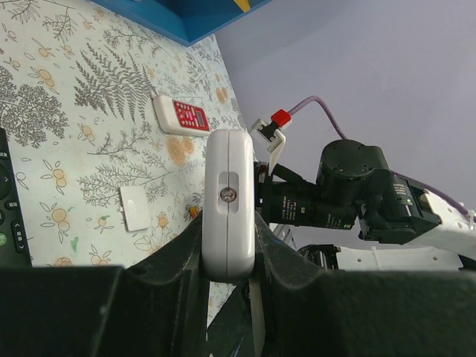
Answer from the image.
- distance from camera to the remote control at pixel (13, 245) (cm): 19.1
- Distance (the plain white oblong remote at pixel (228, 197), the remote control at pixel (13, 245)) (cm): 17.3
- breadth of the plain white oblong remote at pixel (228, 197) (cm): 1.7
- depth reading for the plain white oblong remote at pixel (228, 197) (cm): 10.2
